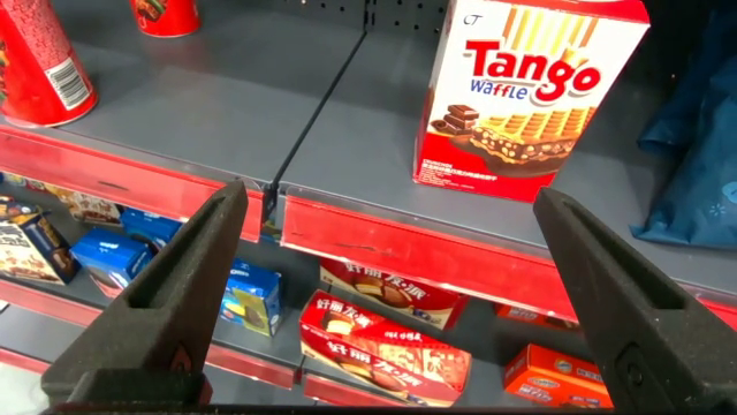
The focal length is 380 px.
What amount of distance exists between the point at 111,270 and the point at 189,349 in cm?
60.0

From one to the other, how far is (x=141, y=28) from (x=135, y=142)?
205mm

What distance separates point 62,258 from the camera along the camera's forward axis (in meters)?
0.633

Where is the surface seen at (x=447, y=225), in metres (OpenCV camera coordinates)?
(0.059, 0.014, 0.278)

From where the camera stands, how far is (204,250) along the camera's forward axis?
88 mm

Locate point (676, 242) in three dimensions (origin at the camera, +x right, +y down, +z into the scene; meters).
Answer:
(0.223, 0.026, 0.270)

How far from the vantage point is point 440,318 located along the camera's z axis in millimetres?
632

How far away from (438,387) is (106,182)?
0.449 metres

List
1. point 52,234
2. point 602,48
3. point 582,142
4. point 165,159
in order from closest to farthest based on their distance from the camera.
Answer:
point 602,48, point 165,159, point 582,142, point 52,234

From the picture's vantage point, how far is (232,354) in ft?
2.015

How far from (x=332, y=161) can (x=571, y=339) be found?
0.576 metres

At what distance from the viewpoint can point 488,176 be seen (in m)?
0.284

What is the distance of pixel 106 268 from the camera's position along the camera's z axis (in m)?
0.563

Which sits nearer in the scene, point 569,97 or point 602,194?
point 569,97

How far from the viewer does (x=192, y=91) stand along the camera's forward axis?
1.192 ft

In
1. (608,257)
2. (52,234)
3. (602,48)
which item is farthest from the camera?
(52,234)

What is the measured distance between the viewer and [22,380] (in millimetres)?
1004

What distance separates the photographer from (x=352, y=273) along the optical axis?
647 millimetres

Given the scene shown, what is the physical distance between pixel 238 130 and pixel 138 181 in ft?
0.294

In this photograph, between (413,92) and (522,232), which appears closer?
(522,232)

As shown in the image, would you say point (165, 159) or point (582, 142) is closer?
point (165, 159)

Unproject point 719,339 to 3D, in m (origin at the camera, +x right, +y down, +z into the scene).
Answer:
(0.065, 0.025, 0.070)

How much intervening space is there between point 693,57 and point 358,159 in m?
0.330
